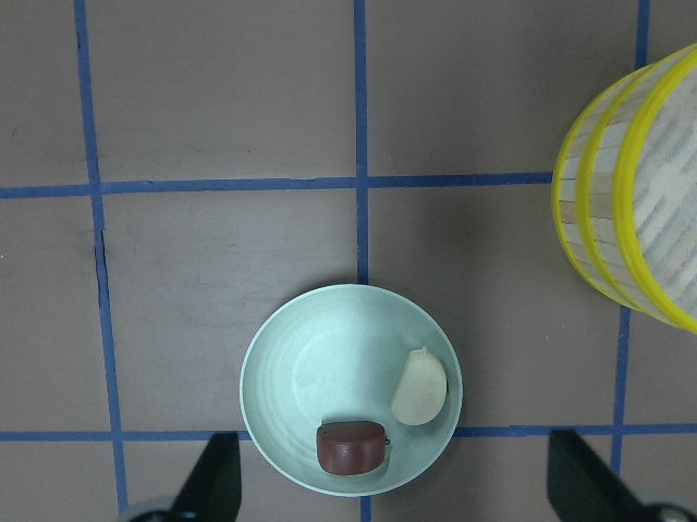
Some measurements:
Estimate how far from the lens the cream bun seen at (419, 388) is.
Options: 17 inches | 11 inches | 27 inches
Answer: 17 inches
The brown bun seen at (351, 448) — depth?
Options: 36 inches | 77 inches | 17 inches
Answer: 17 inches
Would the cream bun seen at (419, 388) go between two walls 4.1 inches apart?
Options: No | Yes
Answer: Yes
Does the brown bun seen at (351, 448) surpass 1.1 inches in width?
Options: No | Yes
Answer: Yes
